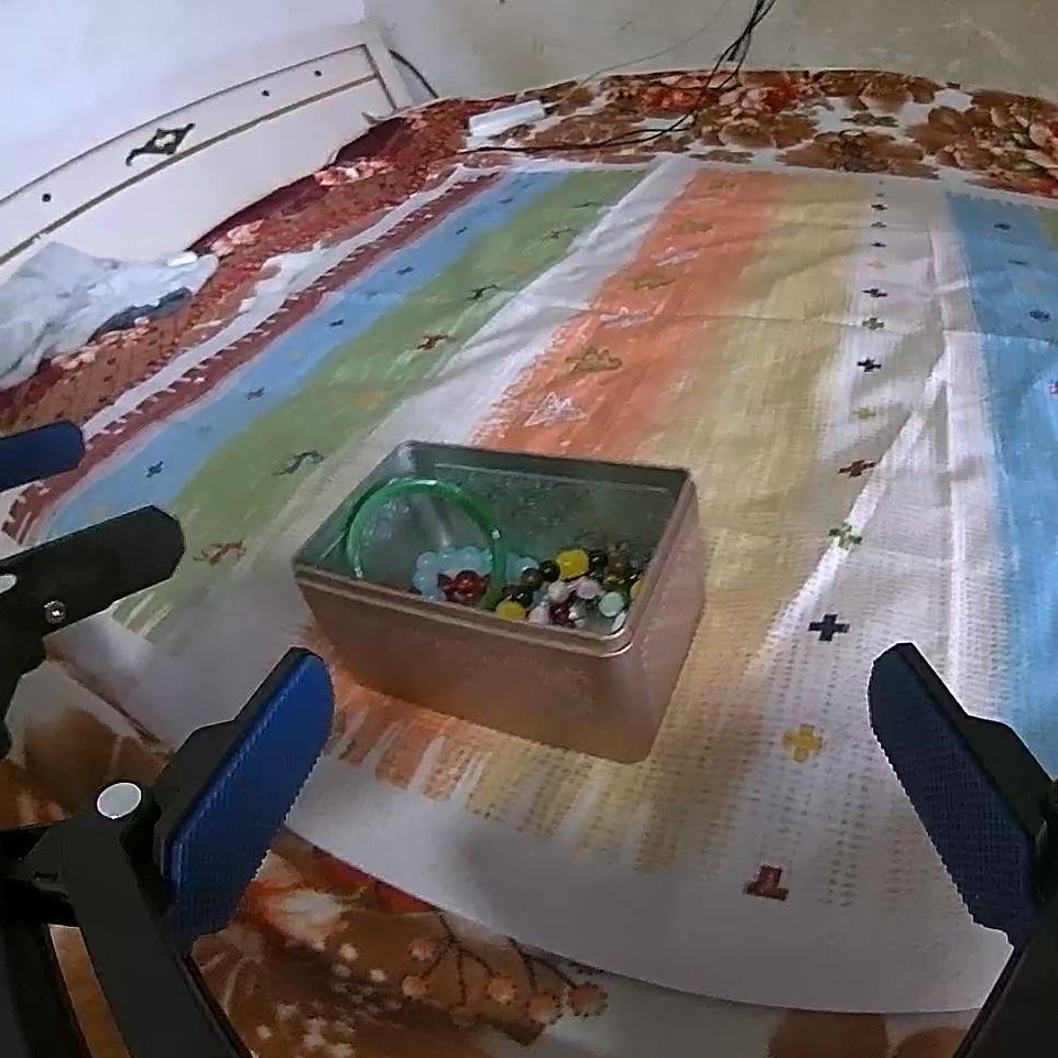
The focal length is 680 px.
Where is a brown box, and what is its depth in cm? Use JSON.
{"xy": [574, 689], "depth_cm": 21.2}
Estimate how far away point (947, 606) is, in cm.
26.6
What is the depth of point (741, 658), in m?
0.261
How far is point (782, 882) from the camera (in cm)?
18.2
